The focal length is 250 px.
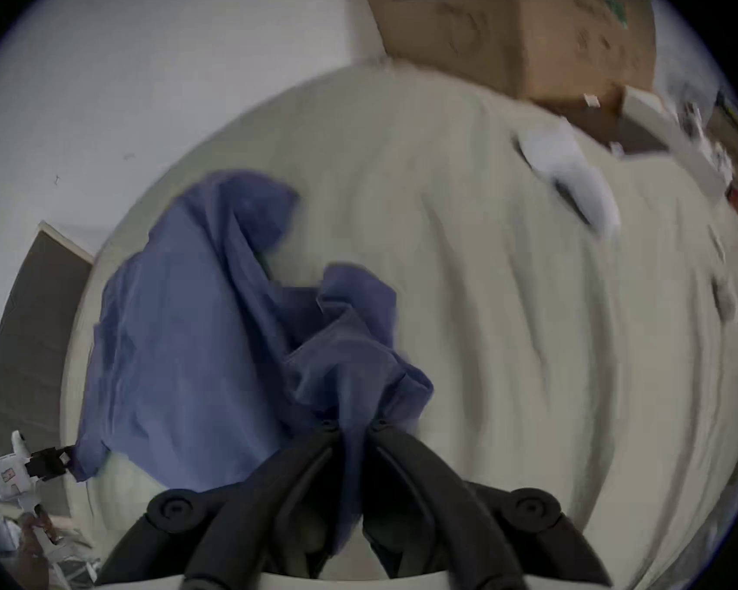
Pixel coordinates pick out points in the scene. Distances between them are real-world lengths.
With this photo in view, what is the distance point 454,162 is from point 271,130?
0.331 metres

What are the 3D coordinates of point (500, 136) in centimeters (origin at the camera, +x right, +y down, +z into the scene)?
(13.5, -16.0, 19.4)

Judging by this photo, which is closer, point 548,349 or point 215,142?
point 548,349

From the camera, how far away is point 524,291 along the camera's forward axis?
128 mm

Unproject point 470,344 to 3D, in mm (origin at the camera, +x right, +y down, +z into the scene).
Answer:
(55, 26, 124)

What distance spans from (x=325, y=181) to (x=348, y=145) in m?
0.063

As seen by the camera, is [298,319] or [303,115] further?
[303,115]

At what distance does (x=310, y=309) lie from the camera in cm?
15.3

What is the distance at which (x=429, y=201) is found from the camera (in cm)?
17.5

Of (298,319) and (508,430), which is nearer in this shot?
(508,430)

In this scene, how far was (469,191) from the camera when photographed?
0.170 meters

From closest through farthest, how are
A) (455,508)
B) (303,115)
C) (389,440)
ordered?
(455,508)
(389,440)
(303,115)

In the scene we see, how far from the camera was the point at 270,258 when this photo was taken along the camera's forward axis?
0.633 ft

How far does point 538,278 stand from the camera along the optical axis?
129mm

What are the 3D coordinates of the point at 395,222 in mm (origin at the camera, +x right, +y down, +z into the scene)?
(19, -52, 174)

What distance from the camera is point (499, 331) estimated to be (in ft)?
0.402

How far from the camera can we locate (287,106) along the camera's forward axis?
15.40 inches

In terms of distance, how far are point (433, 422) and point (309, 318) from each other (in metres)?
0.095

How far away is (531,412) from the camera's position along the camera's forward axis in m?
0.100

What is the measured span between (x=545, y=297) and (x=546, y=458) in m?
0.090

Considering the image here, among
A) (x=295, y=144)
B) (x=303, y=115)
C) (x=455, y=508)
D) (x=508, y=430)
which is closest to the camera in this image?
(x=455, y=508)

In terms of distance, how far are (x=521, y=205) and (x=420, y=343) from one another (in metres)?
0.128

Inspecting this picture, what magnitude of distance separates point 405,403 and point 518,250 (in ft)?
0.385
